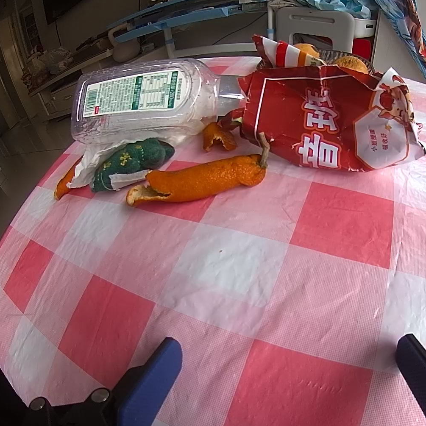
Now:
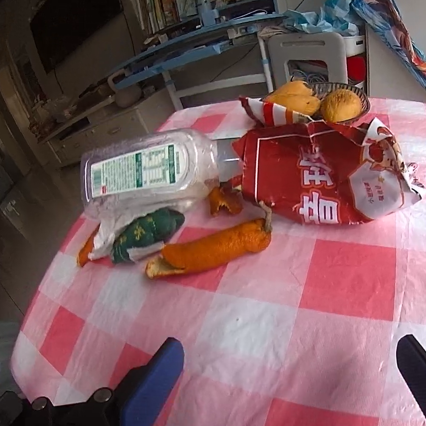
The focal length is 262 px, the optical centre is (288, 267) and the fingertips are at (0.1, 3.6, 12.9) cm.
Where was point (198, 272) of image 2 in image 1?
[182, 202]
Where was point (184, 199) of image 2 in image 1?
[177, 132]
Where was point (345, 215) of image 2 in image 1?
[345, 161]
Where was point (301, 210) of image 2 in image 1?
[300, 149]
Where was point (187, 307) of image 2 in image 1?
[166, 236]
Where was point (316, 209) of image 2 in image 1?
[316, 151]
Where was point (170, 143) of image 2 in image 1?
[174, 70]
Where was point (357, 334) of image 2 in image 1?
[351, 277]
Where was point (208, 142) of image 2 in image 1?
[213, 75]
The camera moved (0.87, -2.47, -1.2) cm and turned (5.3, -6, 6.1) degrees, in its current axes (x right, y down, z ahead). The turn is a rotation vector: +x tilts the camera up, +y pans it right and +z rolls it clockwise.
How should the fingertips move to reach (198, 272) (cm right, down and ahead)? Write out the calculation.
In image 1: (182, 202)
Lens distortion: too large to triangulate
Depth ≈ 18.2 cm
Right of the camera ≈ -6.6 cm
Down from the camera ≈ 0.4 cm
From the fingertips = (right, down, depth) - fingertips = (-6.6, 0.4, 18.2) - (0.1, 3.6, 12.9) = (-6.7, -3.2, 5.3) cm
Is that point where the fingertips would close? no
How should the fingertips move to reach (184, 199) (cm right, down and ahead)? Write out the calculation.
In image 1: (177, 132)
Lens distortion: too large to triangulate
Depth ≈ 19.4 cm
Right of the camera ≈ -8.4 cm
Down from the camera ≈ -5.4 cm
From the fingertips = (right, down, depth) - fingertips = (-8.4, -5.4, 19.4) - (0.1, 3.6, 12.9) = (-8.5, -9.0, 6.5) cm
Is that point where the fingertips would close? no
